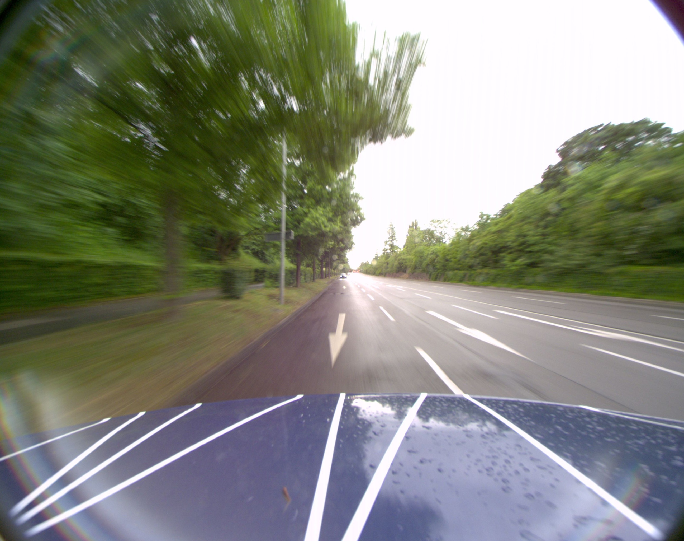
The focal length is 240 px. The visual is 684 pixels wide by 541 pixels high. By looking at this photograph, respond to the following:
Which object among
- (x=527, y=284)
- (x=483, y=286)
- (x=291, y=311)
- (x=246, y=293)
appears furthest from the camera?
(x=483, y=286)

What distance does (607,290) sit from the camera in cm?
1237

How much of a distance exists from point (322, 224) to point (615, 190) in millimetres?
16034

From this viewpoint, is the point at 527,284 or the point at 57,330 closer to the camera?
the point at 57,330

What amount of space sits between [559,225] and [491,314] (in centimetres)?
1326

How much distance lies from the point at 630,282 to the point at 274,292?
685 inches

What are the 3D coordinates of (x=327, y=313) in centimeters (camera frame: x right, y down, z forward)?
(-67, 165, 987)

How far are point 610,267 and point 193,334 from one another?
18461 mm

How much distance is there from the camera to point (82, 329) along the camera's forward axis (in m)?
4.56

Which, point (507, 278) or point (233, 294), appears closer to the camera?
point (233, 294)

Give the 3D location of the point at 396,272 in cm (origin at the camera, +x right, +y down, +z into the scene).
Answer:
(1252, -26, 5628)

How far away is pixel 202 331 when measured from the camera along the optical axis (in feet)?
16.1

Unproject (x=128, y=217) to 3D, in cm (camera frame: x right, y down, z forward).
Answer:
(-963, -251, 1075)

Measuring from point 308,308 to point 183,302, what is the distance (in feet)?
22.5

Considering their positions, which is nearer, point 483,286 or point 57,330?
point 57,330

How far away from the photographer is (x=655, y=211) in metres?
11.3

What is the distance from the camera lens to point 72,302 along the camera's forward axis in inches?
256

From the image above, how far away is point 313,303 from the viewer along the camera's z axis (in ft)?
43.3

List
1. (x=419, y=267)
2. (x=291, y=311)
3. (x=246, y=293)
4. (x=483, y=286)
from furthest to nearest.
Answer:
(x=419, y=267)
(x=483, y=286)
(x=291, y=311)
(x=246, y=293)

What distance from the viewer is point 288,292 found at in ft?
43.8

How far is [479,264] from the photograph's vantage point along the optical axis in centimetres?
2483

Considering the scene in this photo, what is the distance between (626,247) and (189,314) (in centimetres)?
1937

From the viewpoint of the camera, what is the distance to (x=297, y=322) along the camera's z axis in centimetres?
824
